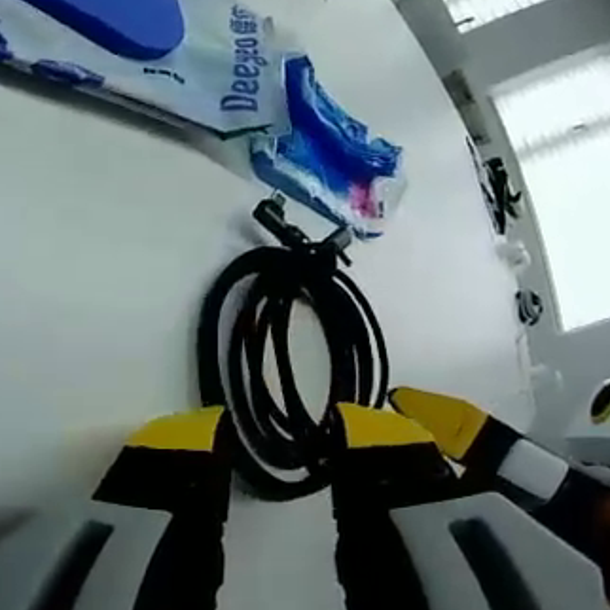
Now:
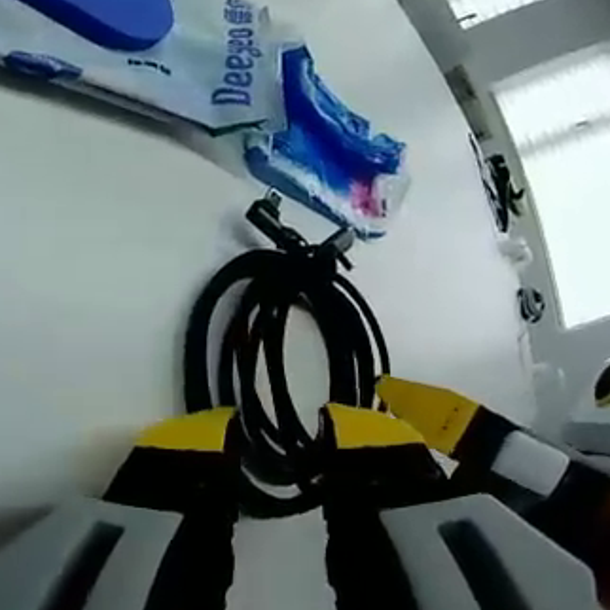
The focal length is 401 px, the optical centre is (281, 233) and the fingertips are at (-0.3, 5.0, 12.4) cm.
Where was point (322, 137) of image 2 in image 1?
[323, 141]
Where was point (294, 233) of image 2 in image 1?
[298, 231]
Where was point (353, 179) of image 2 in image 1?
[352, 181]
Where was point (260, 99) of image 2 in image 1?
[266, 105]
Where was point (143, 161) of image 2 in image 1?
[154, 165]
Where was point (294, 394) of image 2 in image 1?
[299, 384]
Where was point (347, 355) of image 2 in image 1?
[347, 349]
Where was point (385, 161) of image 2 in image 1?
[383, 165]
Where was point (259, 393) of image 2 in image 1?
[267, 382]
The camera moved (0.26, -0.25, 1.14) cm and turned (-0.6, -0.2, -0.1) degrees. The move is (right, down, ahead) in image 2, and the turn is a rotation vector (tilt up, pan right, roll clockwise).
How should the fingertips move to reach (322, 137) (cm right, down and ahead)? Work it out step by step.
In image 1: (323, 141)
Lens distortion: small
Without the rotation = (323, 141) rotated by (0.6, 0.2, 0.1) degrees = (325, 137)
Disparity in x = 325 - 322 = 3 px, too small to triangulate
Depth ~ 22.3 cm
Right of the camera ~ 2.4 cm
Down from the camera ~ -5.5 cm
From the fingertips = (right, down, depth) - fingertips = (2.4, -5.5, 22.3) - (-0.3, 5.0, 12.4) = (2.7, -10.5, 9.9) cm
Would closing now pinch that exact spot? no
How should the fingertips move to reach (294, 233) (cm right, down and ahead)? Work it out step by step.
In image 1: (298, 231)
Lens distortion: small
Without the rotation = (298, 231) rotated by (0.6, 0.2, 0.1) degrees = (299, 227)
Disparity in y = 227 - 233 = -6 px, too small to triangulate
Depth ~ 16.8 cm
Right of the camera = (x - centre x) * depth / focal length = (294 - 281) * 16.8 / 401 = 0.5 cm
Down from the camera = (y - centre y) * depth / focal length = (233 - 233) * 16.8 / 401 = 0.0 cm
From the fingertips = (right, down, depth) - fingertips = (0.5, 0.0, 16.8) - (-0.3, 5.0, 12.4) = (0.8, -5.0, 4.4) cm
Would closing now pinch that exact spot? no
